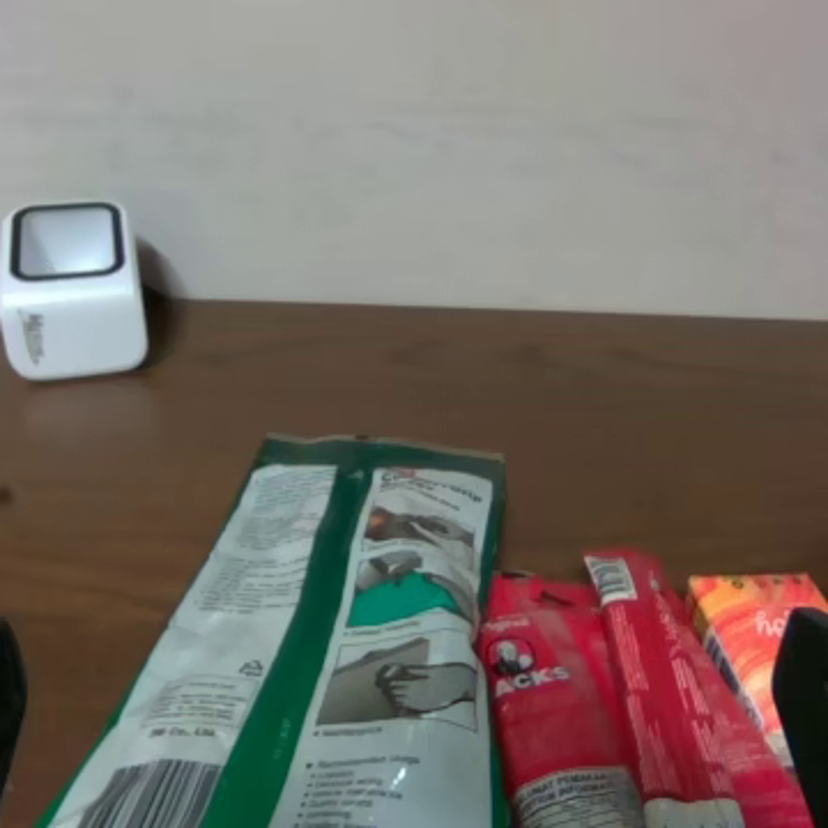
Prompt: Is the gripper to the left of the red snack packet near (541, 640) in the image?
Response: yep

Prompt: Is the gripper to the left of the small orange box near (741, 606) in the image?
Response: yep

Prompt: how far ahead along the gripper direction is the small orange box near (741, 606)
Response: 0.169 m

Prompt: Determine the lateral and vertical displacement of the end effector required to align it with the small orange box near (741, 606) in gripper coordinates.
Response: 0.141 m right, 0.125 m down

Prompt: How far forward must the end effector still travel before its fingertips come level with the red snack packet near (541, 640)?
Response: 0.148 m

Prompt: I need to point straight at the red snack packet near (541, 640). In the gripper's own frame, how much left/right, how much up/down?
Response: 0.057 m right, 0.124 m down

